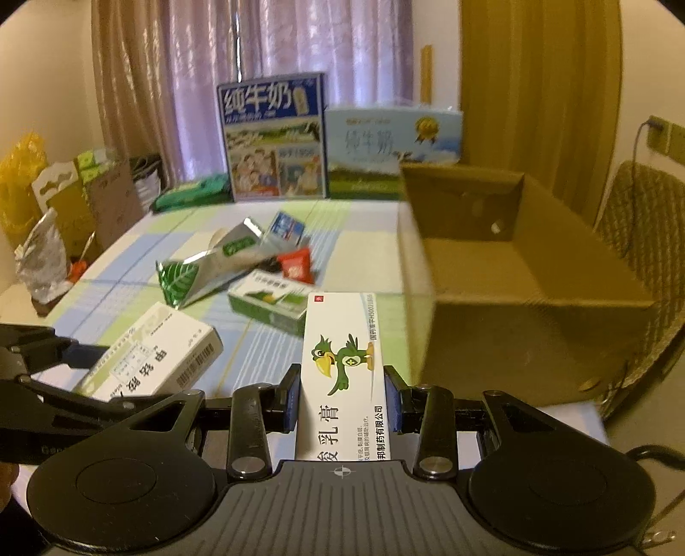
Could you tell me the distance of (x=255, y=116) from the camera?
1.861ft

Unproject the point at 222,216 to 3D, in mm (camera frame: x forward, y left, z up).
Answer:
(638, 253, 170)

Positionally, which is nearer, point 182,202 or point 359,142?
point 359,142

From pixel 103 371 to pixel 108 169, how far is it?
1.35 metres

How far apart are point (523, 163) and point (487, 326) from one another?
71.4cm

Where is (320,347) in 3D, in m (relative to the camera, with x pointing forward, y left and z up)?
(0.141, 0.009, -0.023)

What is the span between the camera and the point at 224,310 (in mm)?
399

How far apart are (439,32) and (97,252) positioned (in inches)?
57.53

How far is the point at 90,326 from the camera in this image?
14.76 inches

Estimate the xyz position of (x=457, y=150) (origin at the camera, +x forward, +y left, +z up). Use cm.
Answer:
(56.6, -23.2, 29.0)

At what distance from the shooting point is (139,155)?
1.53 m

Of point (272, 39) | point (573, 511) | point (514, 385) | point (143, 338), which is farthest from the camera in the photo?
point (272, 39)

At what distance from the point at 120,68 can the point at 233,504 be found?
2.17m

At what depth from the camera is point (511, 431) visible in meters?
0.06

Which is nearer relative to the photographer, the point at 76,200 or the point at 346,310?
the point at 346,310

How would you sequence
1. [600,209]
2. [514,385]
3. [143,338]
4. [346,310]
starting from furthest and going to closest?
[600,209] > [514,385] > [143,338] > [346,310]

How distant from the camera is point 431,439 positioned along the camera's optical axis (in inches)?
2.59

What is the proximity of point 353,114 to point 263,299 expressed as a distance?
417 millimetres

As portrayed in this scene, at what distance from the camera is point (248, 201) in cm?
68.8

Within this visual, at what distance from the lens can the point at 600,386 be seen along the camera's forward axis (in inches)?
9.20

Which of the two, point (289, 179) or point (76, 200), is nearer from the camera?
point (289, 179)

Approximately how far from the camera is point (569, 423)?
23.5 cm

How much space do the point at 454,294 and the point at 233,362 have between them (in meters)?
0.29
